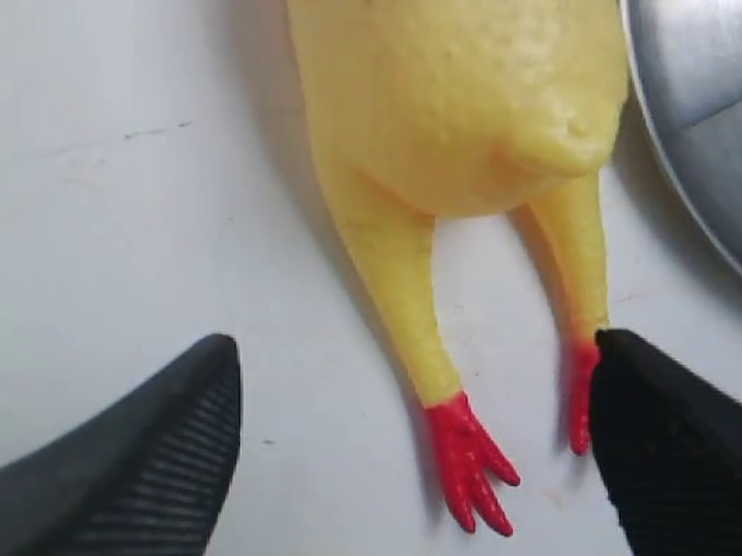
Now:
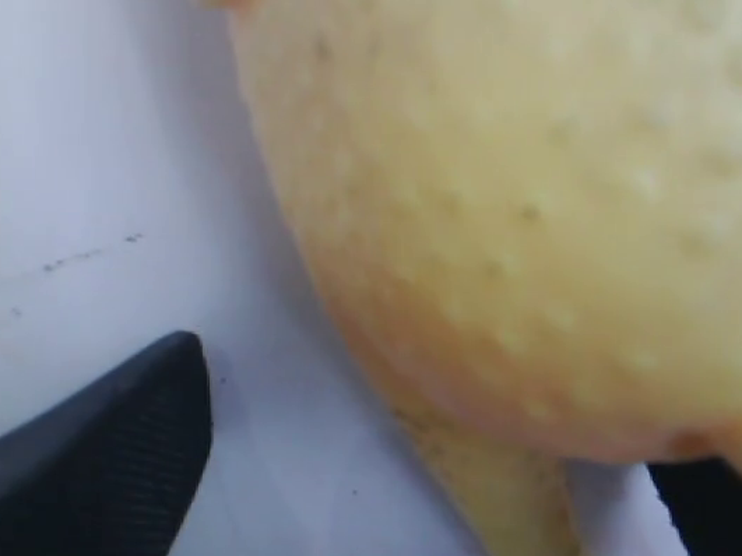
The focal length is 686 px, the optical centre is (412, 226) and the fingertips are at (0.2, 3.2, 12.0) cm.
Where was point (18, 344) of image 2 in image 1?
[100, 181]
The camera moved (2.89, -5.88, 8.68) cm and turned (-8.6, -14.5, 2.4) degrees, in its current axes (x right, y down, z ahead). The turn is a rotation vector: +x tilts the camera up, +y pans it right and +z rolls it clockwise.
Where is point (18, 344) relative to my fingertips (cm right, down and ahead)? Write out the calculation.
Same point in image 1: (100, 181)
Lens distortion: small
With the camera's turn undone = (100, 181) rotated by (8.6, 14.5, -2.4) degrees = (284, 92)
Shift in x = 284 - 18 = 266 px
Pixels from centre = 284 - 412 = -128 px
Depth = (focal length × move right - pixels from centre × move ahead) / shift = (686 × 2.89 - (-128) × 8.68) / 266 = (1982.54 - (-1111.04)) / 266 = 3093.58 / 266 = 11.6 cm
Right of the camera = (x - centre x) × depth / focal length = (18 - 412) × 11.6 / 686 = -6.7 cm
Down from the camera = (y - centre y) × depth / focal length = (344 - 226) × 11.6 / 686 = 2.0 cm
From the fingertips = (right, down, depth) - fingertips = (-6.7, 2.0, 11.6) - (0.2, 3.2, 12.0) = (-6.9, -1.2, -0.4) cm
If I closed now, would that point be between the fingertips? no
